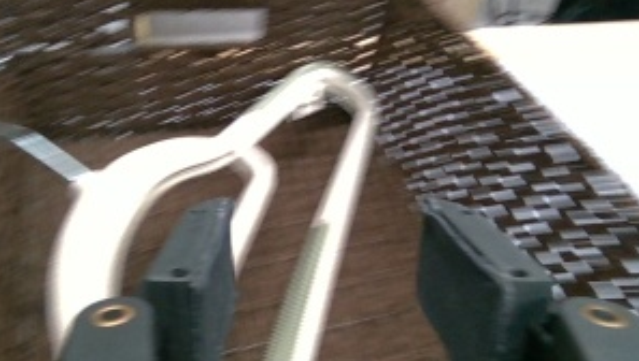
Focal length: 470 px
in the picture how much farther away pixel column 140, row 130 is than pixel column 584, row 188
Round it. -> Approx. 0.13 m
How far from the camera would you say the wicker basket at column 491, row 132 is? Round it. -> Approx. 0.26 m
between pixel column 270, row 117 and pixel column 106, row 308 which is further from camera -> Pixel column 270, row 117
